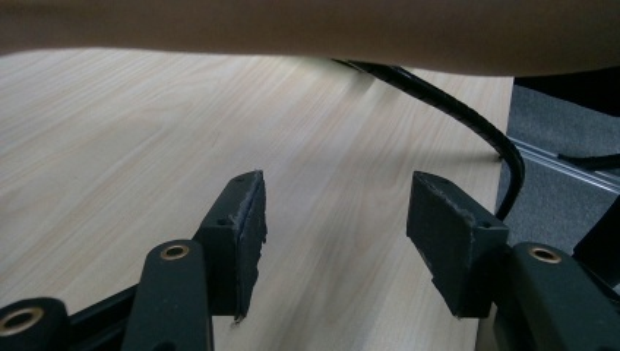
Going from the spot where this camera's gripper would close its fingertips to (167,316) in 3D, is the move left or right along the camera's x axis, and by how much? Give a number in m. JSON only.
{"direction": "left", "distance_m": 0.033}

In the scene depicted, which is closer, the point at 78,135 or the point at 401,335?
the point at 401,335

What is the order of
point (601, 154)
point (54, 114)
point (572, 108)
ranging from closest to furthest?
point (54, 114)
point (601, 154)
point (572, 108)

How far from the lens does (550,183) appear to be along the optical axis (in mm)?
1133

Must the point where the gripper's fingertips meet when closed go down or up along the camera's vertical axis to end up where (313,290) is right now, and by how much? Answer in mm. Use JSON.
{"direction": "down", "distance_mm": 52}

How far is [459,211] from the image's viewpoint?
79 mm

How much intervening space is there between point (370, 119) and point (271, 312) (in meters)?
0.17

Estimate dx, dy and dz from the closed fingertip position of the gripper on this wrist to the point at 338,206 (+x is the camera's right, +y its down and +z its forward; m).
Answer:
(0.008, 0.012, 0.085)

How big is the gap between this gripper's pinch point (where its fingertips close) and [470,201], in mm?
44

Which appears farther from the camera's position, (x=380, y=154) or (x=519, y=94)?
(x=519, y=94)

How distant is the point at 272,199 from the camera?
19.7 cm

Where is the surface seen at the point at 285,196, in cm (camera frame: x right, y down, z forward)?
(-1.5, 1.3, 20.0)

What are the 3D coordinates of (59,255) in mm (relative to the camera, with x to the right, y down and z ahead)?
(-130, 41, 163)

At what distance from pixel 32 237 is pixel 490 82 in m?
0.38

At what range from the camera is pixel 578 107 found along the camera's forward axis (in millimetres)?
1455

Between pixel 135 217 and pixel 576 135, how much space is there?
1687mm

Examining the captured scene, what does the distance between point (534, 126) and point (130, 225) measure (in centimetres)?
158.1

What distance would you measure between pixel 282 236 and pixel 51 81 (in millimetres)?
225

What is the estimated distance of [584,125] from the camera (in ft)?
4.53

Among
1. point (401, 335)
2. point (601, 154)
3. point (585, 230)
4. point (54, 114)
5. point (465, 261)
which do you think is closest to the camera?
point (465, 261)

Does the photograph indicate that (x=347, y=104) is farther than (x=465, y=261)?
Yes

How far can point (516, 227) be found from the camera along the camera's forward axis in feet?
3.28

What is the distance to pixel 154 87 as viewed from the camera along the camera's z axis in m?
0.26

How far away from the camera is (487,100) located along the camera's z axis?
0.29 metres

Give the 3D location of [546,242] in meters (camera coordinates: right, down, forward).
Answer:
(0.733, 0.206, 0.978)

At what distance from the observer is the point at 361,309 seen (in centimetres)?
16.0
